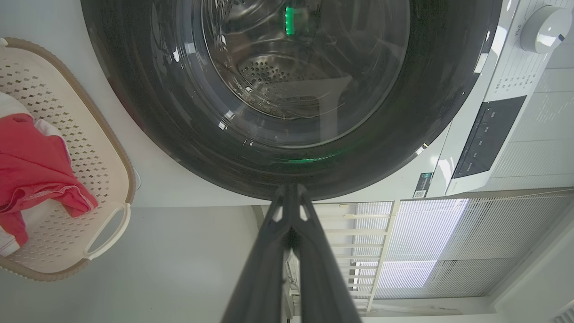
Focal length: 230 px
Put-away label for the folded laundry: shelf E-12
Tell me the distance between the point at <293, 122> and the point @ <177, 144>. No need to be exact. 20 cm
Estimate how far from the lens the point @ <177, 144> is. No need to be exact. 37 cm
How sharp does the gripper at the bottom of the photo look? Somewhat blurry
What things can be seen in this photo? A front-loading washing machine, a laundry basket with red and white cloth in it, a pale rack and a dark gripper.
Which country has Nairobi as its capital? Kenya
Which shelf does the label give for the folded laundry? The label says the folded laundry goes on shelf E-12.
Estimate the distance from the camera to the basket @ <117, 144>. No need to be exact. 40 cm
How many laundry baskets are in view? One
